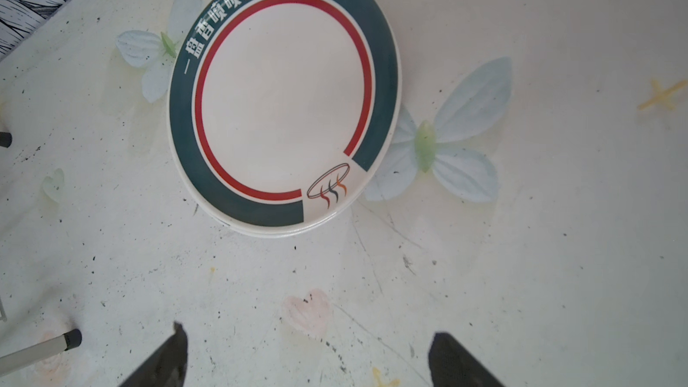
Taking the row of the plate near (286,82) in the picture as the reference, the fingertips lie below it.
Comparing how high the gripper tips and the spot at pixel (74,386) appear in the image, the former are higher.
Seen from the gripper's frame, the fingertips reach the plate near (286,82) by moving 14 millimetres left, 52 millimetres up and 171 millimetres forward.
